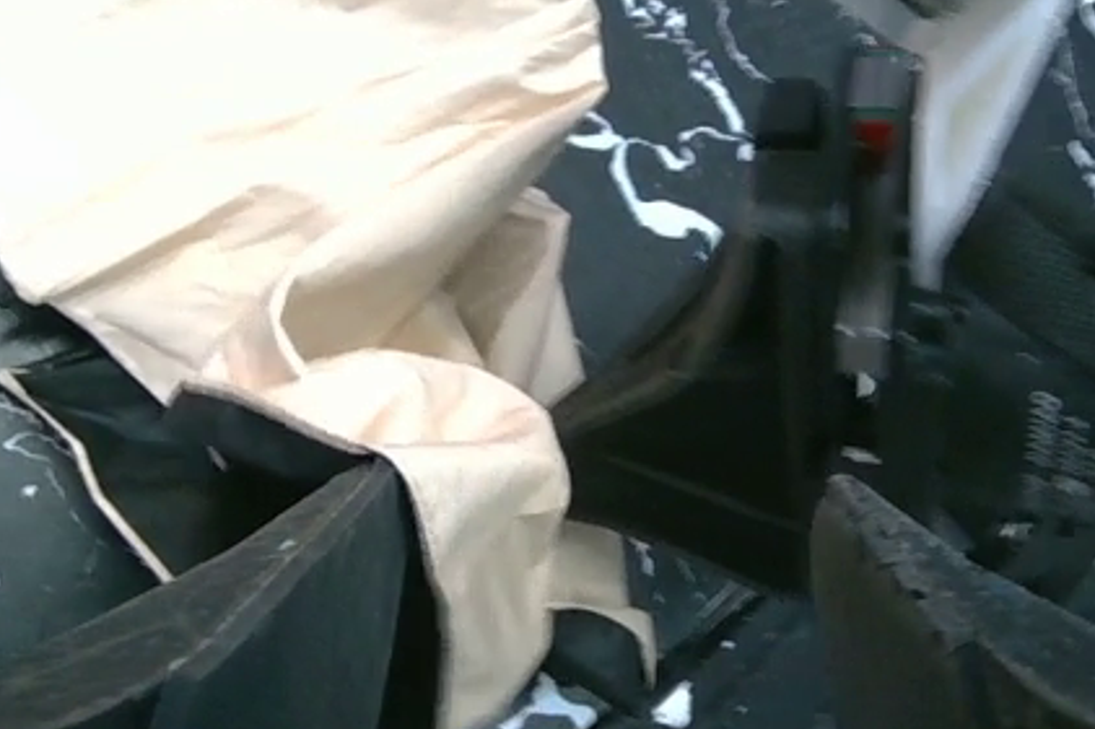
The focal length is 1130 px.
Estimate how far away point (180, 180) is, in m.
0.246
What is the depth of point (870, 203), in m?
0.183
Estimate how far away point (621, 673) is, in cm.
31.0
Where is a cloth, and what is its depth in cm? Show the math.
Pixel: (284, 22)
Endpoints: (3, 269), (564, 136)
Span in the image = sqrt((564 - 3)**2 + (269 - 136)**2) = 577 px
Physical span ~ 12.5 cm
Distance from the camera = focal length * physical span / span in the image = 1130 * 12.5 / 577 = 24.5 cm
